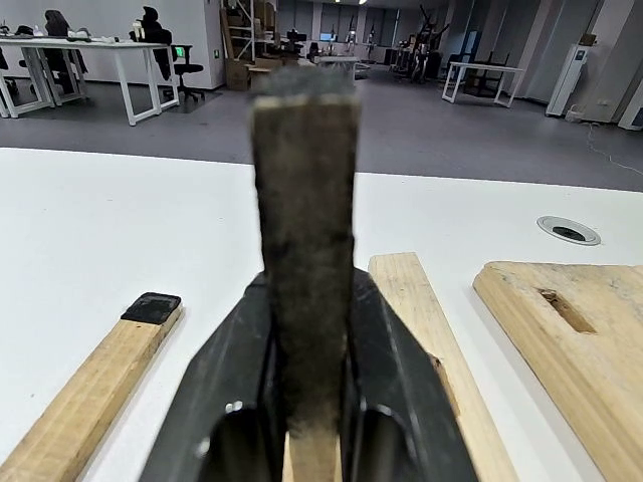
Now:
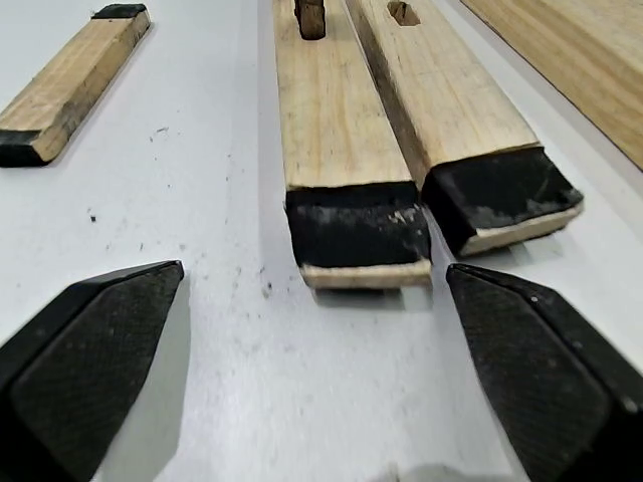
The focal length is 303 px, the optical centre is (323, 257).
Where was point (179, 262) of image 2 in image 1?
out of view
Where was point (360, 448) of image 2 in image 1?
out of view
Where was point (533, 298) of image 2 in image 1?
on the gripper
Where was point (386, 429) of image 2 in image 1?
out of view
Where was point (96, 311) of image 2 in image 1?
on the gripper
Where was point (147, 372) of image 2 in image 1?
out of view
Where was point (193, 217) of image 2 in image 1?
out of view
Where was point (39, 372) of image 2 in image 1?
on the gripper
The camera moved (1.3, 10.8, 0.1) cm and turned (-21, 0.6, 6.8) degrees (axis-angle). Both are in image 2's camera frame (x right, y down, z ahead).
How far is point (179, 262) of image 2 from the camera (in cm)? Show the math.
Same point in image 1: out of view, so can't triangulate
Depth by eye ~ 9.9 cm
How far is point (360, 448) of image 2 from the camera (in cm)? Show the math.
Same point in image 1: out of view, so can't triangulate
Depth by eye ~ 7.8 cm
